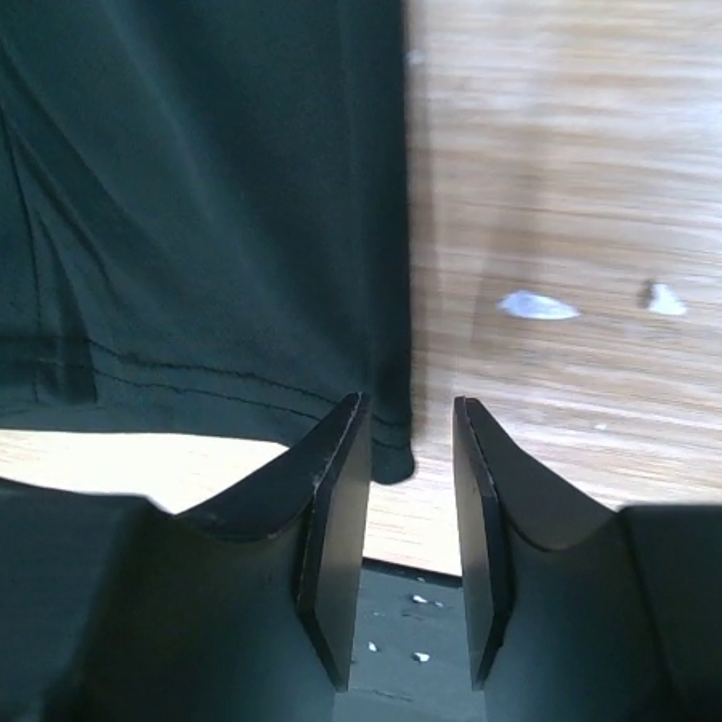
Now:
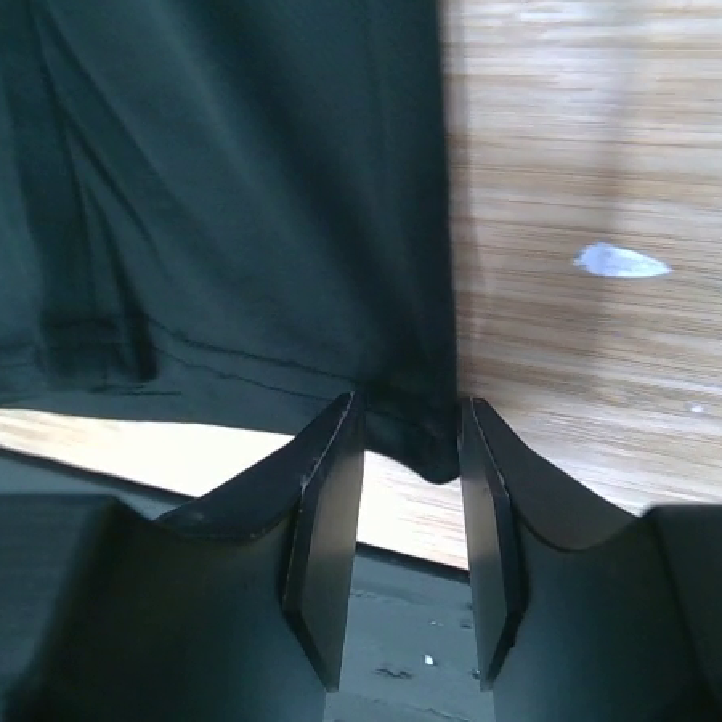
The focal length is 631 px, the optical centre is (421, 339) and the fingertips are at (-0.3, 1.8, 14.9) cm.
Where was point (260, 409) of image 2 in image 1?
[220, 418]
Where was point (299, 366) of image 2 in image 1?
[257, 378]
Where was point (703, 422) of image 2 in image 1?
[605, 437]
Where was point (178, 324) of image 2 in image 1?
[128, 346]
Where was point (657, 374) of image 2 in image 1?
[567, 398]
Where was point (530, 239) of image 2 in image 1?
[463, 286]
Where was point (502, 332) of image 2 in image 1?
[438, 363]
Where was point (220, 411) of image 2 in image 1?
[178, 422]
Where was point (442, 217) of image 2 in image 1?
[404, 266]
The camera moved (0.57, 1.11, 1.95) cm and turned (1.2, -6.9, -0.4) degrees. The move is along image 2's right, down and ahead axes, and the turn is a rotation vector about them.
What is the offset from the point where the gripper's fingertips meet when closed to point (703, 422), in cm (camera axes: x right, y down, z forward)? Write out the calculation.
Match in image 1: (605, 437)
Lens distortion: small
With the camera's turn undone = (605, 437) rotated by (-1.2, 6.9, 0.4) degrees = (691, 457)
Shift in y = 457 - 422 = 35 px
Pixels from centre = 457 - 339 = 118 px
Depth = (focal length * move down - pixels from centre * move ahead) / shift = (631 * 1.11 - 118 * 1.95) / 35 = (700.41 - 230.1) / 35 = 470.31 / 35 = 13.4 cm
Right of the camera = (x - centre x) * depth / focal length = (703 - 421) * 13.4 / 631 = 6.0 cm
Down from the camera = (y - centre y) * depth / focal length = (422 - 339) * 13.4 / 631 = 1.8 cm
Offset = (right, down, depth) - fingertips = (6.0, 1.8, 13.4) - (-0.3, 1.8, 14.9) = (6.3, 0.0, -1.5) cm
Would closing now pinch that exact spot? no
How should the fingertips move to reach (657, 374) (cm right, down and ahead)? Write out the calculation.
Match in image 1: (567, 398)
Lens distortion: small
With the camera's turn undone = (567, 398) rotated by (-1.2, 6.9, 0.4) degrees = (650, 415)
Shift in y = 415 - 374 = 41 px
Pixels from centre = 415 - 339 = 76 px
Depth = (focal length * move down - pixels from centre * move ahead) / shift = (631 * 1.11 - 76 * 1.95) / 41 = (700.41 - 148.2) / 41 = 552.21 / 41 = 13.5 cm
Right of the camera = (x - centre x) * depth / focal length = (657 - 421) * 13.5 / 631 = 5.0 cm
Down from the camera = (y - centre y) * depth / focal length = (374 - 339) * 13.5 / 631 = 0.7 cm
Offset = (right, down, depth) - fingertips = (5.0, 0.7, 13.5) - (-0.3, 1.8, 14.9) = (5.3, -1.1, -1.4) cm
Would closing now pinch that exact spot? no
